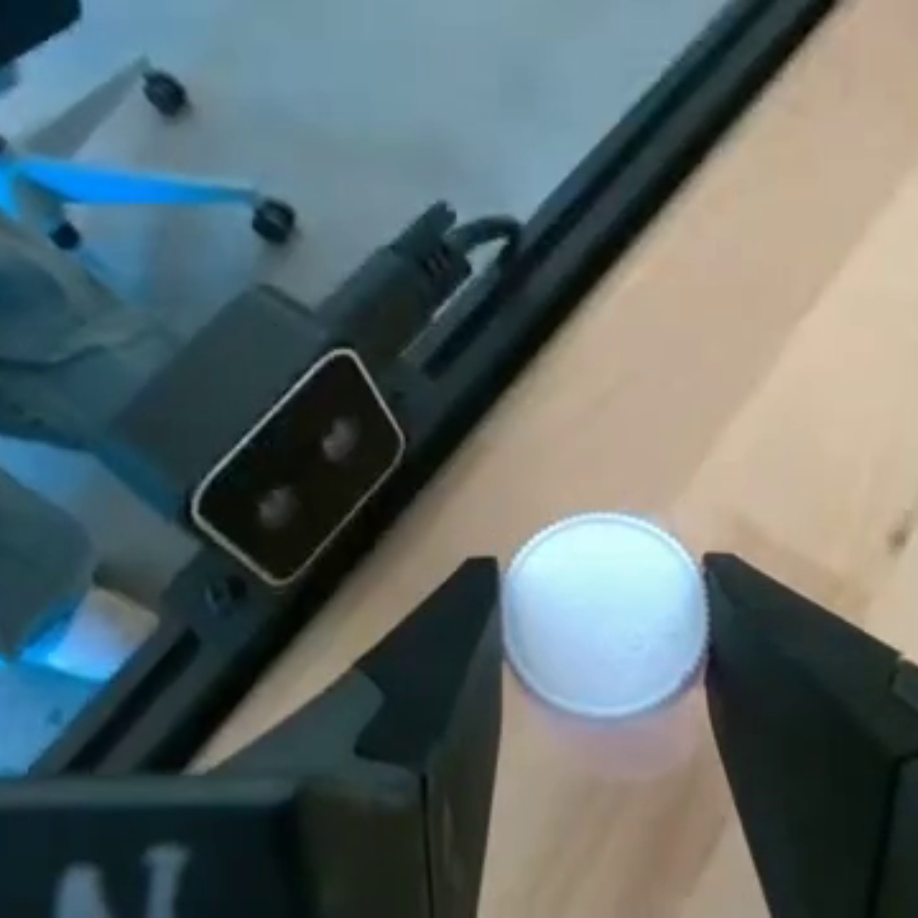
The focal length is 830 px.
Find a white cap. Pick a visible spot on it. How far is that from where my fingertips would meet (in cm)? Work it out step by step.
Where the fingertips would meet: pixel (617, 594), depth ≈ 10.9 cm
White cap: pixel (603, 577), depth ≈ 10.2 cm
Forward = object depth − fingertip depth = 10.2 − 10.9 = -0.7 cm
Right of the fingertips ≈ -0.2 cm
Down from the fingertips ≈ -0.3 cm
Total distance = √(forward² + right² + down²) = √((-0.7)² + (-0.2)² + (-0.3)²) = 0.8 cm
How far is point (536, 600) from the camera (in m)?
0.102
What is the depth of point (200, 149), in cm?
140.8
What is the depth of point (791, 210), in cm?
22.6
